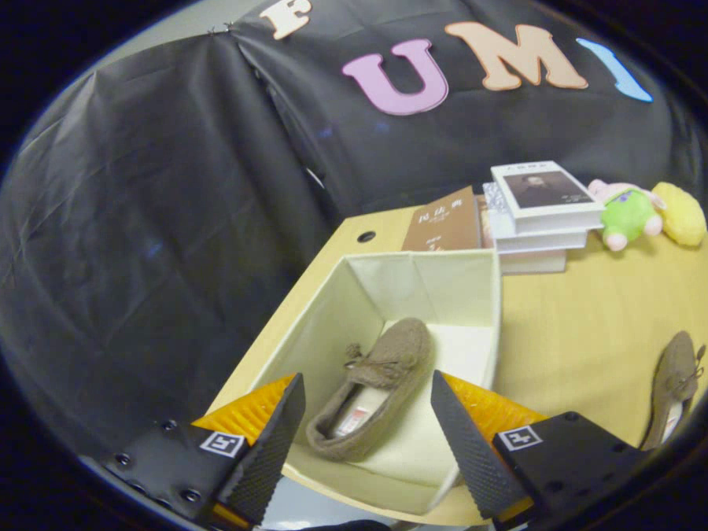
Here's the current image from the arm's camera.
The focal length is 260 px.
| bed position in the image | Not found. |
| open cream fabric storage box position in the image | x=333, y=317 |
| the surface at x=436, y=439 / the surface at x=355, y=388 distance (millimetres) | 131 |
